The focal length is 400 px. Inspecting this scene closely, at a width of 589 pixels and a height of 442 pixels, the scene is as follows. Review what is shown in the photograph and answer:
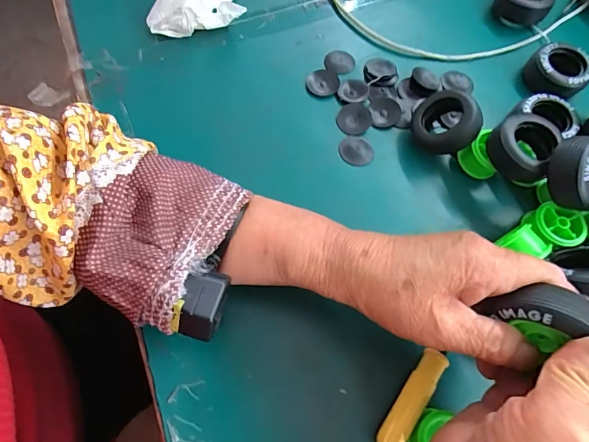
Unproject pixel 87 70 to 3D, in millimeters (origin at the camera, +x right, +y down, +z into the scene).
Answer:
(-182, -133, 327)

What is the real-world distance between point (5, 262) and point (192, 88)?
0.695ft

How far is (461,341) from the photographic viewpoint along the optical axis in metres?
0.21

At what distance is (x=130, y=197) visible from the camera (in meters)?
0.22

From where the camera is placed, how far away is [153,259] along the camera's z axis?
0.677 feet

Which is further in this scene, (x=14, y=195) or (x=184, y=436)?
(x=184, y=436)

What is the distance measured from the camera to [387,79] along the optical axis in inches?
14.30

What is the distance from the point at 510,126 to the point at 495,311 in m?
0.16

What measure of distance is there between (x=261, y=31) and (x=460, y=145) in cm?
20.5

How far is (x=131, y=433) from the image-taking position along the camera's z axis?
2.574 ft

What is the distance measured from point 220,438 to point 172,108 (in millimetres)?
270

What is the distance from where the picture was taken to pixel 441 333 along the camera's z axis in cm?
20.6

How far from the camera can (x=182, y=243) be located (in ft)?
0.71

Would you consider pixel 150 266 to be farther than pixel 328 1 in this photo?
No

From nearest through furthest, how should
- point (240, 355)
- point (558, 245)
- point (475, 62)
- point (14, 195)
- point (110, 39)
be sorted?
point (14, 195) → point (240, 355) → point (558, 245) → point (110, 39) → point (475, 62)

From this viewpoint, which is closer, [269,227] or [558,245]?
[269,227]

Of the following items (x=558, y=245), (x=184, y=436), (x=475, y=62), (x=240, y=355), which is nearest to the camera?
(x=184, y=436)

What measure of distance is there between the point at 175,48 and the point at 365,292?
0.28m

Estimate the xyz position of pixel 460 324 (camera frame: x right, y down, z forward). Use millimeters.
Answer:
(77, 48, 207)

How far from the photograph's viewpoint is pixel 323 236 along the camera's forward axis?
235mm

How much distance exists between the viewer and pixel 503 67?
39.4 cm

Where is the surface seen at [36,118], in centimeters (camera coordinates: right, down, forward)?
(-14.9, -5.9, 21.2)

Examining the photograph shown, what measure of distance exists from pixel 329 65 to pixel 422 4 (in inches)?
5.14
